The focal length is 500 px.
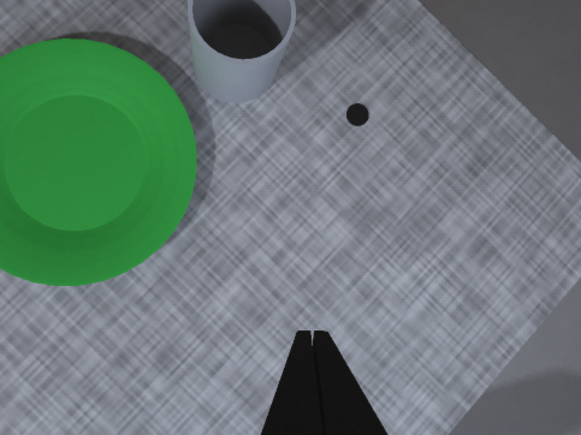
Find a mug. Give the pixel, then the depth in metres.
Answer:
[235,24], 0.394 metres

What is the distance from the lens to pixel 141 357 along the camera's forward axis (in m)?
0.381

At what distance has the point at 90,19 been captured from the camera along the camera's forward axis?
380mm

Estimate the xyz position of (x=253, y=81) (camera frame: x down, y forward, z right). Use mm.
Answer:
(-95, 342, -26)

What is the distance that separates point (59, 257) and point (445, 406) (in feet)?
1.060

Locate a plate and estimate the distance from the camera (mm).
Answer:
[67, 162], 372 mm

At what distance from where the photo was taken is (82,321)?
37.5 cm

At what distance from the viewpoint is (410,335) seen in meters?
0.415

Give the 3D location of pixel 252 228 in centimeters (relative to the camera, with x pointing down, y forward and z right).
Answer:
(0.9, 39.7, -3.1)

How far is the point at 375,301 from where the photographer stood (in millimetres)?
411

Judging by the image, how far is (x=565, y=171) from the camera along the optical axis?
44.0 centimetres

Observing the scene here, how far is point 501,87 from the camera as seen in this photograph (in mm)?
433

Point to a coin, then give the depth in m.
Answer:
[357,114], 0.410 m

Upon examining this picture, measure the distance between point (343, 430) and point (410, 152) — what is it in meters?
0.359

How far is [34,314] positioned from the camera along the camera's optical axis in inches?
14.56

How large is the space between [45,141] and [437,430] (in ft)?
1.255
